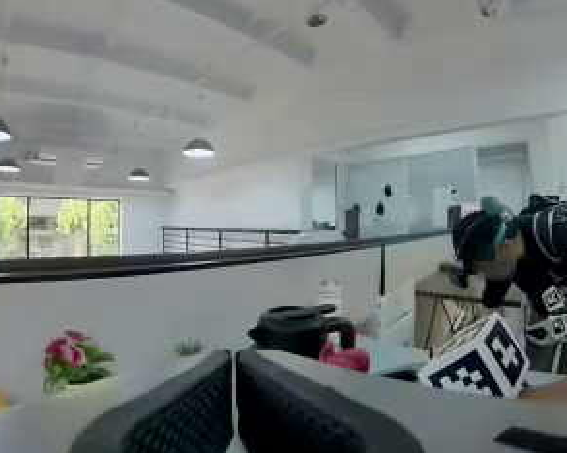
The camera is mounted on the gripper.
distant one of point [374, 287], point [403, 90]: Point [403, 90].
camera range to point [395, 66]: 3.6 meters.
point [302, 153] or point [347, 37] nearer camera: Point [347, 37].
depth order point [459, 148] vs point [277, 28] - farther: Point [459, 148].
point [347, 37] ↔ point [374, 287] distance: 3.7 meters.
